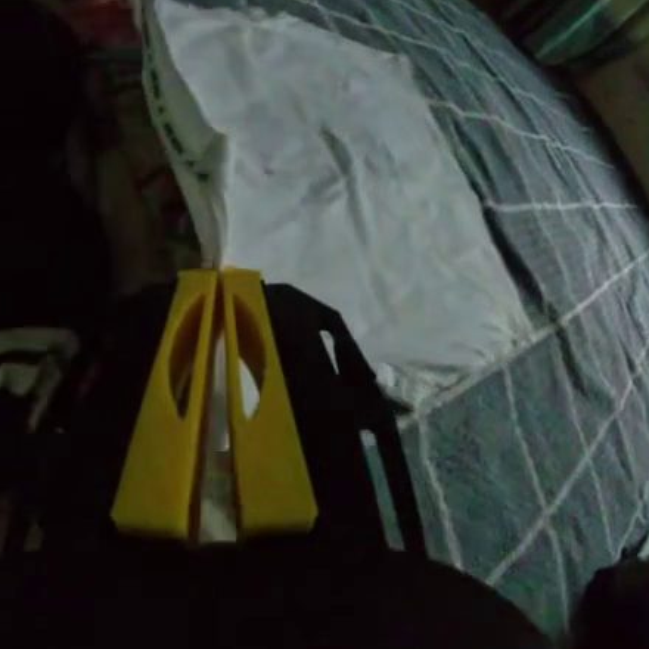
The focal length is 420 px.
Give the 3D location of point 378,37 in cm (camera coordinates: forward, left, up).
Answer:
(60.6, -11.2, 47.8)

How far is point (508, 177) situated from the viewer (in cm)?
66.6

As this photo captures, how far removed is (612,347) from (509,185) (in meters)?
0.383

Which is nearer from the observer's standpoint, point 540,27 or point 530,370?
point 530,370

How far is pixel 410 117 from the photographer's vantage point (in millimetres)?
533

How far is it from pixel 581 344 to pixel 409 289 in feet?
1.390

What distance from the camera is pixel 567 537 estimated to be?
0.452 m

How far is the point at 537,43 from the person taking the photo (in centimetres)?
144.7

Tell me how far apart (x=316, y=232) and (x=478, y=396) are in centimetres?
23.4

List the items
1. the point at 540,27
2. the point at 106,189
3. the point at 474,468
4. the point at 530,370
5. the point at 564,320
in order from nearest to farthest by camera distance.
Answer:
the point at 106,189 < the point at 474,468 < the point at 530,370 < the point at 564,320 < the point at 540,27

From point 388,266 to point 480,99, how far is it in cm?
59.6

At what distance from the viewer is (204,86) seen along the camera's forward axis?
330 mm

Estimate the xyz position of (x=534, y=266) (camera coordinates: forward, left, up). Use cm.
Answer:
(60.5, -32.6, 8.1)

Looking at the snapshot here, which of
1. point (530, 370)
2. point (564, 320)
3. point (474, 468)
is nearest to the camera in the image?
point (474, 468)

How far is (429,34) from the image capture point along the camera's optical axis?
2.562ft

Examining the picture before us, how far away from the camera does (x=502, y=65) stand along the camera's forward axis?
1050 millimetres

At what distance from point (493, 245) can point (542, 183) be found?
36.9 cm

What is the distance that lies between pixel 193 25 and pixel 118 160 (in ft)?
0.654

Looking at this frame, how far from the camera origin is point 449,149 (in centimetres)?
56.3

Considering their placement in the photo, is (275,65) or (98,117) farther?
(275,65)

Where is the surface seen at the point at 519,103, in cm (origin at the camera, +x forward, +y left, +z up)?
(94.6, -53.5, 54.8)

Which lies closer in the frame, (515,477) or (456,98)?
(515,477)

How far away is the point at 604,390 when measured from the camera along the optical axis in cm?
63.7
